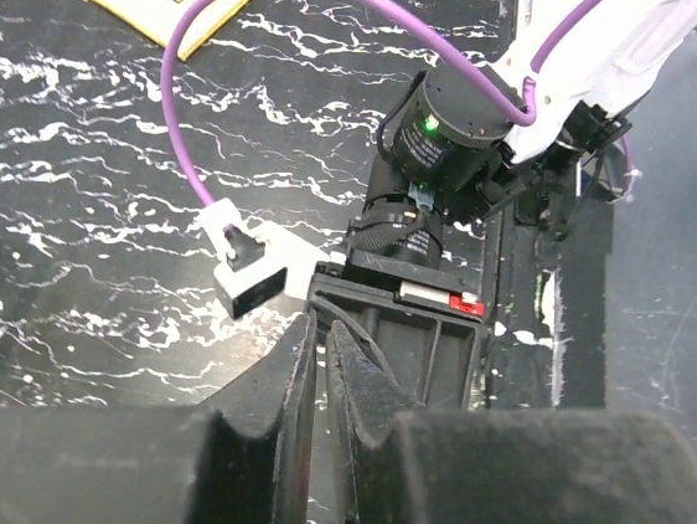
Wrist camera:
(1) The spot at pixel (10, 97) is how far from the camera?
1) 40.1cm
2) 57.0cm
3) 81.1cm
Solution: 2
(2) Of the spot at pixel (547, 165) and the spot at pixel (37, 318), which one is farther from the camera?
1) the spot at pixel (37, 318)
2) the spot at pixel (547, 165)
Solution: 2
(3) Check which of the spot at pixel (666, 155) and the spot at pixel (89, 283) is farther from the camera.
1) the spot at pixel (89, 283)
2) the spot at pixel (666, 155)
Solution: 2
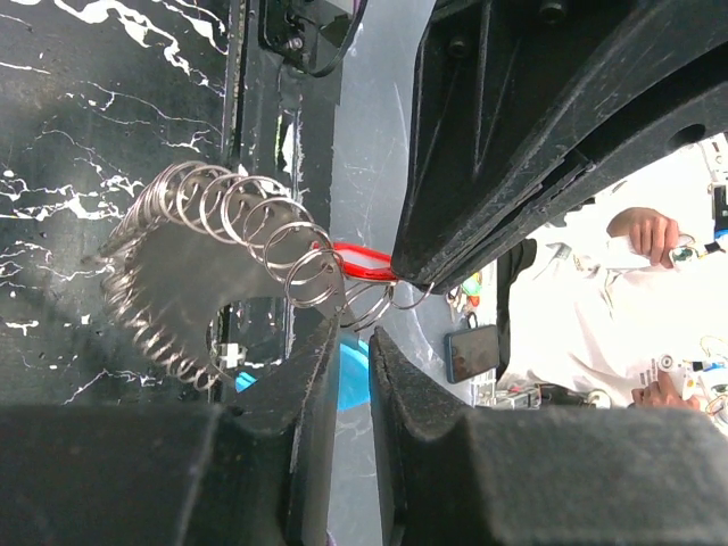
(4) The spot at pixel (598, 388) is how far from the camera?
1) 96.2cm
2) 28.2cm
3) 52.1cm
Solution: 1
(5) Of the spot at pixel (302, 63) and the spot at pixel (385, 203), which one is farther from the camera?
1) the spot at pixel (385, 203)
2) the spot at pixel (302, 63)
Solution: 1
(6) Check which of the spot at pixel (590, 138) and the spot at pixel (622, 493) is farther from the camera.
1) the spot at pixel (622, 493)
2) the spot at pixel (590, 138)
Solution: 2
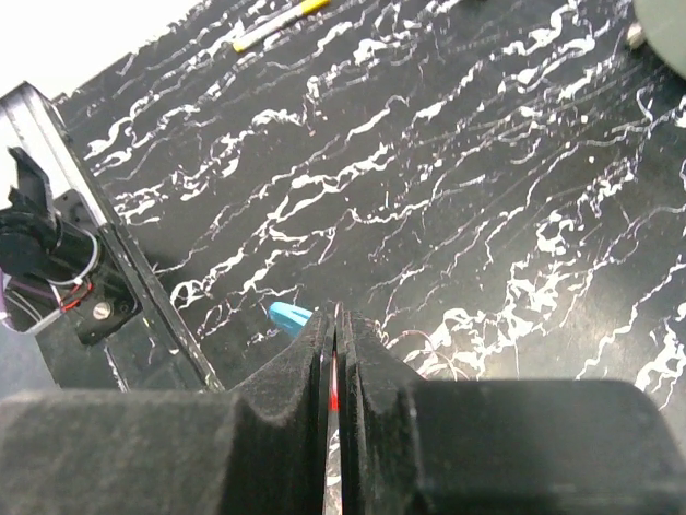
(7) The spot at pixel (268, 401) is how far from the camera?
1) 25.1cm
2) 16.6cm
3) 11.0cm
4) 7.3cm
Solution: 4
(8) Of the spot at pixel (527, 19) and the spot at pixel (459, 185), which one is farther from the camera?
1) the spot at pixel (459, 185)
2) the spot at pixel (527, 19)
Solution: 2
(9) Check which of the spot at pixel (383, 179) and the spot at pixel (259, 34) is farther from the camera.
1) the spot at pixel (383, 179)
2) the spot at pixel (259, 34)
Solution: 2
